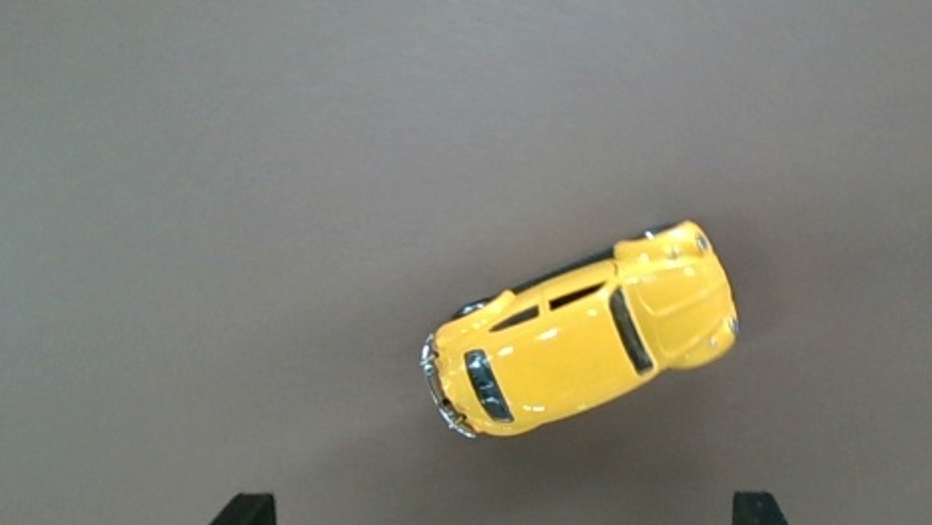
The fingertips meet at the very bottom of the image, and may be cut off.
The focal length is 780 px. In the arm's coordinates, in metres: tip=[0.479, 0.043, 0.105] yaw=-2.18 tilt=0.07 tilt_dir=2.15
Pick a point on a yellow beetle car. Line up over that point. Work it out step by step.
Yellow beetle car: at (569, 340)
Going straight down, the gripper lands at: (529, 369)
Gap right in the image ≈ 0.013 m
Gap up in the image ≈ 0.010 m
Image right, in the arm's axes = (cos(yaw), sin(yaw)) = (cos(-2.18), sin(-2.18)) = (-0.572, -0.820)
Image up, in the arm's axes = (-sin(yaw), cos(yaw)) = (0.820, -0.572)
Move = gap right × image right + gap up × image up = 0.013 × (-0.572, -0.820) + 0.010 × (0.820, -0.572) = (0.001, -0.016) m
Goal = tip + move = (0.479, 0.043) + (0.001, -0.016) = (0.480, 0.027) m
Distance to move = √(0.001² + (-0.016)²) = 0.016 m
Lined up already (within 0.02 m)? 0.016 < 0.02, so yes
